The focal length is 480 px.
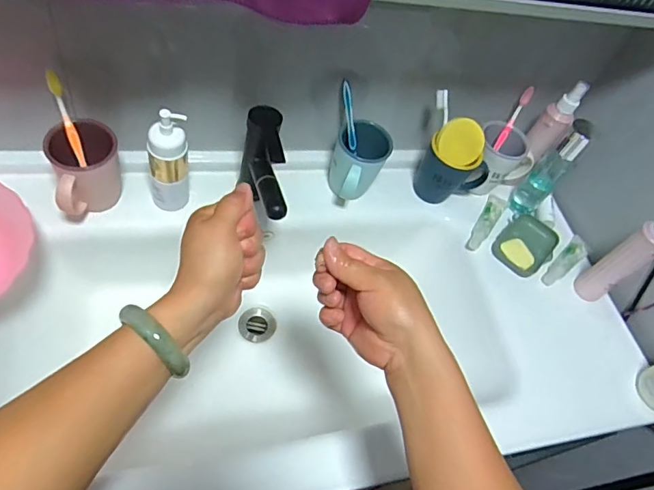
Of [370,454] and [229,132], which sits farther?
[229,132]

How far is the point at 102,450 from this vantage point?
0.342 meters

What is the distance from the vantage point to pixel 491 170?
80.7cm

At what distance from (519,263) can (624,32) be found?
393 millimetres

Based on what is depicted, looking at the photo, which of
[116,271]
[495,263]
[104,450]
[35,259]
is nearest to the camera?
[104,450]

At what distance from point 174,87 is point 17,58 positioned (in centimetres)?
33.6

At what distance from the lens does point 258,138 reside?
2.109 feet

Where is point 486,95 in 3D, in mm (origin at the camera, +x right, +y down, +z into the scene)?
(297, -280, 907)

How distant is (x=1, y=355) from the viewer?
576 millimetres

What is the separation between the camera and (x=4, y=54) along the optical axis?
2.703 ft

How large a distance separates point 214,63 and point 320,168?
23.2 centimetres

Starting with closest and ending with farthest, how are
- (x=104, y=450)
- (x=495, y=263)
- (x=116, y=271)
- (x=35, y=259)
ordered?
1. (x=104, y=450)
2. (x=35, y=259)
3. (x=116, y=271)
4. (x=495, y=263)

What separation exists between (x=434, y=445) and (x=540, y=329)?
473mm

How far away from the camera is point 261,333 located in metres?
0.801

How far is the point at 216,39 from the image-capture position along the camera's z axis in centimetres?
73.0

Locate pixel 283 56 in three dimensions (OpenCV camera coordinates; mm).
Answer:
(-70, -303, 778)

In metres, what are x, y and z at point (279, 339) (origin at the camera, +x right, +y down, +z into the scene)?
(-0.079, 0.157, 0.806)

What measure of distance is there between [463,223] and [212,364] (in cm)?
47.1

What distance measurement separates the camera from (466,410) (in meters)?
0.366

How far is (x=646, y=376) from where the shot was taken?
715 millimetres

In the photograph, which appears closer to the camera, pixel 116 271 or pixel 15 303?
pixel 15 303

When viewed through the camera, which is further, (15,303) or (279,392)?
(279,392)

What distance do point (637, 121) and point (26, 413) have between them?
88.3 cm
